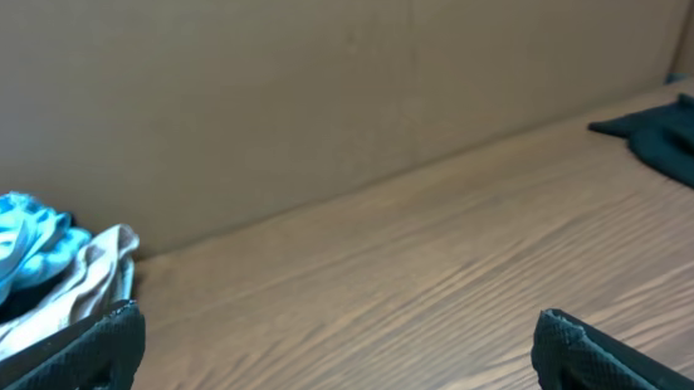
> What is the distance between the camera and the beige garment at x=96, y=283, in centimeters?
Somewhere near 39.4 cm.
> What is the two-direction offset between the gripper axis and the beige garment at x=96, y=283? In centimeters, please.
Shift 23.9 cm to the left and 19.2 cm down.
